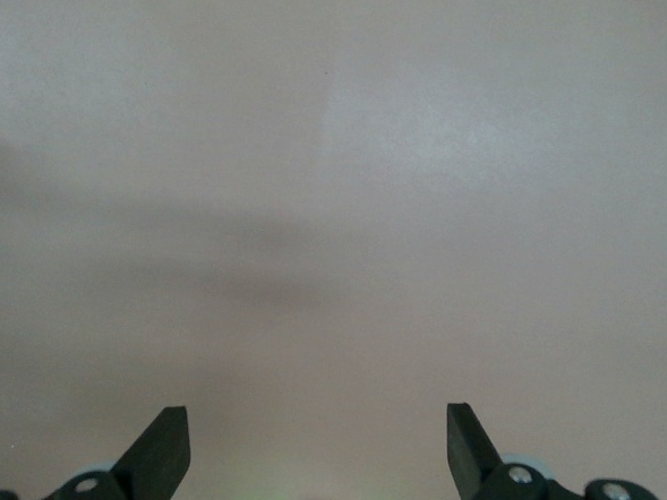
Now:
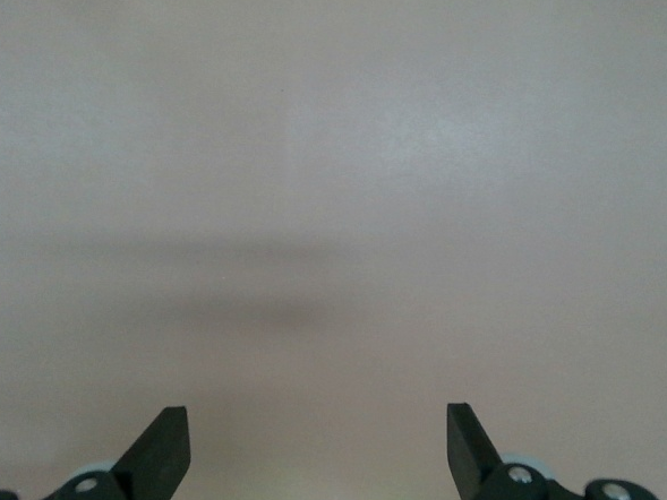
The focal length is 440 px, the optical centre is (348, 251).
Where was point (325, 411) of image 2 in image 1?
[329, 401]
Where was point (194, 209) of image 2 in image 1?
[221, 184]
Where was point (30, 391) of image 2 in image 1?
[33, 349]
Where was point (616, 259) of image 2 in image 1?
[639, 283]
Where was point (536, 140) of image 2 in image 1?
[576, 155]
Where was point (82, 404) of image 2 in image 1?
[84, 367]
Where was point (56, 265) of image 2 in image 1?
[73, 224]
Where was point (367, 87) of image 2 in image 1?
[413, 80]
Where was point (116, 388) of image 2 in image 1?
[121, 355]
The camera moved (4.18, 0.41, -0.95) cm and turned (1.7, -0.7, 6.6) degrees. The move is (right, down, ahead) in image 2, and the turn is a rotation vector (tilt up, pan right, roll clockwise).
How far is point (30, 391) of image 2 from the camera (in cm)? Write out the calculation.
Same point in image 1: (33, 349)
Lens distortion: small
With the camera's turn undone = (33, 349) rotated by (-1.7, 0.7, -6.6) degrees = (53, 397)
Parallax in x = 53 - 30 = 23 px
Pixels from centre = 53 - 348 = -295 px
Depth = (focal length * move right - pixels from centre * move ahead) / parallax = (440 * 4.18 - (-295) * (-0.95)) / 23 = (1839.2 - 280.25) / 23 = 1558.95 / 23 = 67.8 cm
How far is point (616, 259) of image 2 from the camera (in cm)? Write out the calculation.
Same point in image 1: (639, 283)
Lens distortion: small
With the camera's turn undone = (639, 283) rotated by (-1.7, 0.7, -6.6) degrees = (650, 262)
Parallax in x = 650 - 616 = 34 px
Pixels from centre = 650 - 348 = 302 px
Depth = (focal length * move right - pixels from centre * move ahead) / parallax = (440 * 4.18 - 302 * (-0.95)) / 34 = (1839.2 - (-286.9)) / 34 = 2126.1 / 34 = 62.5 cm
